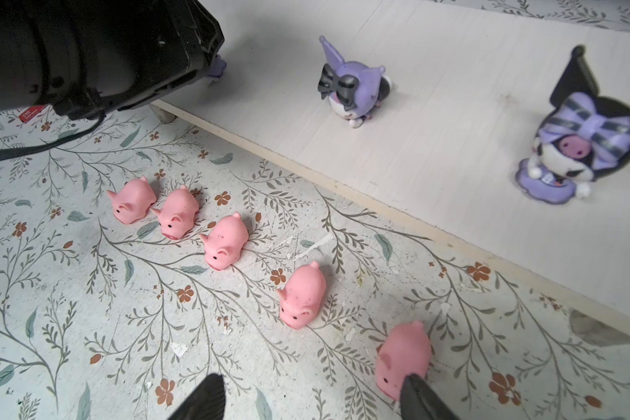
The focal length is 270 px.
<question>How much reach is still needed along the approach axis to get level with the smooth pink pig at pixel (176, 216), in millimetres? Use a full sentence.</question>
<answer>The smooth pink pig at pixel (176, 216) lies ahead of the gripper tips, along the gripper axis, by 171 mm.</answer>
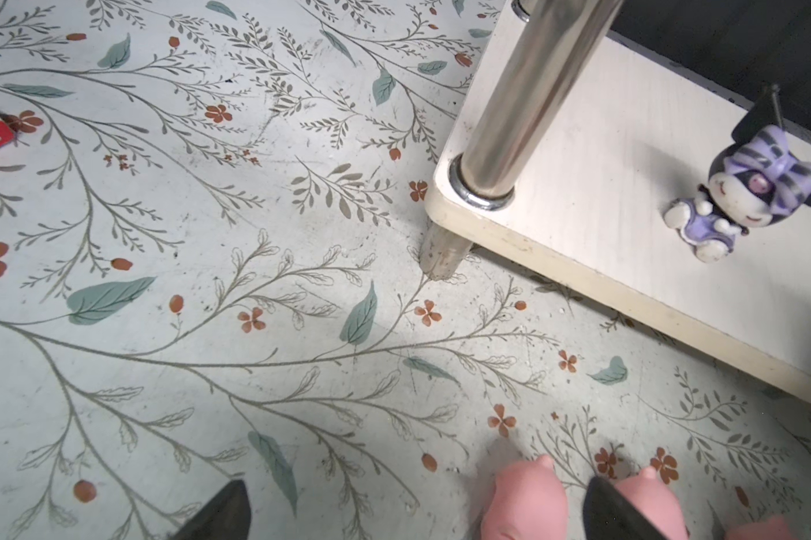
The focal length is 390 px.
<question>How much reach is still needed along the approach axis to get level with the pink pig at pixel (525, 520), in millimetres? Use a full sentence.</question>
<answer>The pink pig at pixel (525, 520) lies ahead of the gripper tips, along the gripper axis, by 34 mm.</answer>
